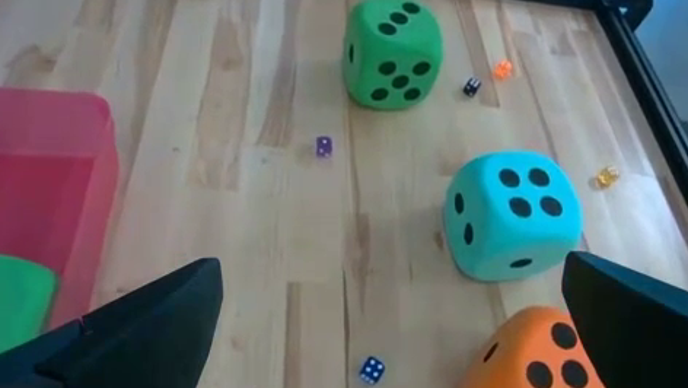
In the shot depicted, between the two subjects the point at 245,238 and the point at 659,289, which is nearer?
the point at 659,289

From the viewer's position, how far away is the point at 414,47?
41.9cm

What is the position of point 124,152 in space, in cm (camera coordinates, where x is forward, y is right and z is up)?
(40.5, -18.4, 3.5)

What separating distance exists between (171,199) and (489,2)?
1.539 ft

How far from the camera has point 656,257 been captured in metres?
0.43

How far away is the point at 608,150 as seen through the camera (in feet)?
1.63

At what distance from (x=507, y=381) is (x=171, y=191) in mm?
287

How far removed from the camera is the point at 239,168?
41.3 centimetres

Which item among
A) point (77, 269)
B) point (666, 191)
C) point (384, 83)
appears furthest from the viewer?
point (666, 191)

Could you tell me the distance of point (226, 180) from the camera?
0.41 metres

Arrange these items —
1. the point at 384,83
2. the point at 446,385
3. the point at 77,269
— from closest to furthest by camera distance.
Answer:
the point at 77,269
the point at 446,385
the point at 384,83

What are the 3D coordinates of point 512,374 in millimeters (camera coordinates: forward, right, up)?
(274, 99, -106)

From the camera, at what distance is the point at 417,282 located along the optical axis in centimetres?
38.1

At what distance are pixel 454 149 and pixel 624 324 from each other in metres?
0.39

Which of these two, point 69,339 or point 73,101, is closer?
point 69,339

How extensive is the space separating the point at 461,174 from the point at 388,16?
0.16 meters

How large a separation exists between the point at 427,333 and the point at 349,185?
0.14 metres

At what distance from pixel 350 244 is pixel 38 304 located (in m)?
0.22

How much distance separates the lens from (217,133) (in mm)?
430

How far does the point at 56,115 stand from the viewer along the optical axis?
0.36 metres

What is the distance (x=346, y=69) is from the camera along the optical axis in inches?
18.59

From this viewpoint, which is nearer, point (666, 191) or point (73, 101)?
point (73, 101)

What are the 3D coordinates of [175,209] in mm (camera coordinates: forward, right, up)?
(383, -134, -12)
